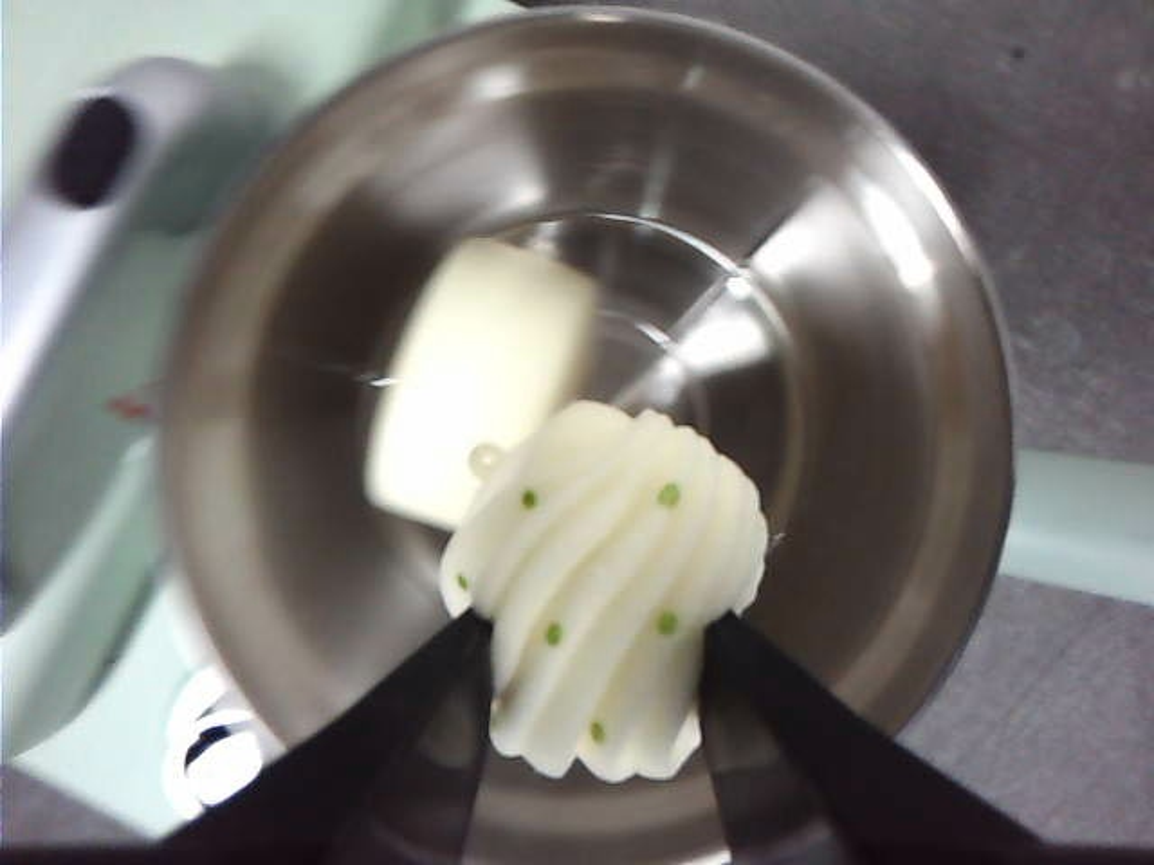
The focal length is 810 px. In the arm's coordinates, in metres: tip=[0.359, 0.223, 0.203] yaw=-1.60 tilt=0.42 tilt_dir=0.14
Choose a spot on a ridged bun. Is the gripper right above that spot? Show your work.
Ridged bun: pixel (604, 615)
Spot straight below the gripper: (598, 625)
Offset right in the image ≈ 0.002 m
Offset up in the image ≈ 0.005 m
Image right, in the arm's axes = (cos(yaw), sin(yaw)) = (cos(-1.60), sin(-1.60)) = (-0.029, -1.000)
Image up, in the arm's axes = (-sin(yaw), cos(yaw)) = (1.000, -0.029)
Move = offset right · image right + offset up · image up = 0.002 · (-0.029, -1.000) + 0.005 · (1.000, -0.029) = (0.005, -0.002) m
New position = tip + move = (0.359, 0.223) + (0.005, -0.002) = (0.364, 0.221) m
Length of the move = √(0.005² + (-0.002)²) = 0.005 m
Lined up (within 0.02 m)? 0.005 < 0.02, so yes
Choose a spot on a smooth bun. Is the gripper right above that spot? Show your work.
Smooth bun: pixel (478, 379)
Spot straight below the gripper: (598, 625)
Offset right in the image ≈ -0.026 m
Offset up in the image ≈ 0.041 m
Image right, in the arm's axes = (cos(yaw), sin(yaw)) = (cos(-1.60), sin(-1.60)) = (-0.029, -1.000)
Image up, in the arm's axes = (-sin(yaw), cos(yaw)) = (1.000, -0.029)
Move = offset right · image right + offset up · image up = -0.026 · (-0.029, -1.000) + 0.041 · (1.000, -0.029) = (0.042, 0.025) m
New position = tip + move = (0.359, 0.223) + (0.042, 0.025) = (0.401, 0.248) m
Length of the move = √(0.042² + 0.025²) = 0.049 m
Lined up (within 0.02 m)? 0.049 ≥ 0.02, so no
